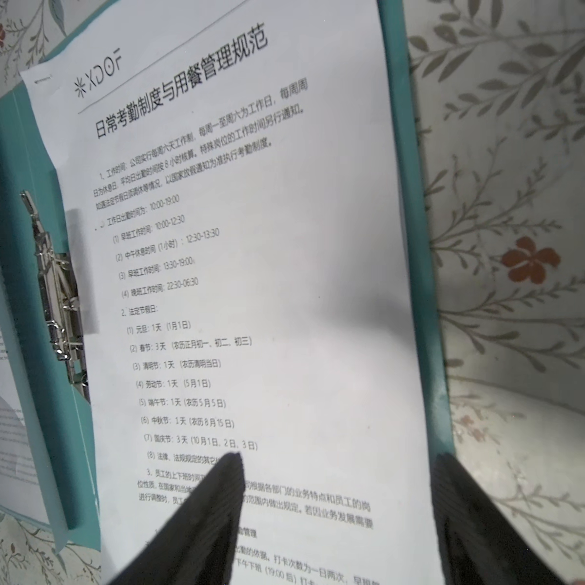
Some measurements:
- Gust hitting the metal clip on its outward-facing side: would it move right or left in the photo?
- Right.
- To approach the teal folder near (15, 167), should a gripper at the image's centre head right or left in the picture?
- Left.
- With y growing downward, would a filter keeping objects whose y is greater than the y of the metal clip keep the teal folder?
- No.
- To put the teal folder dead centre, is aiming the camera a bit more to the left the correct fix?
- Yes.
